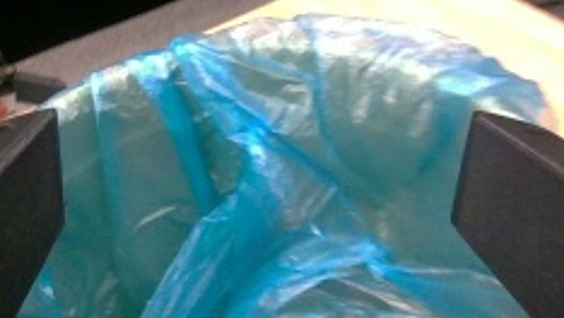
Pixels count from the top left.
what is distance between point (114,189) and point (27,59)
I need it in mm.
around 1088 mm

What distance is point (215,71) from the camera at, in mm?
around 208 mm

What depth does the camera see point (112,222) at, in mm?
around 220 mm

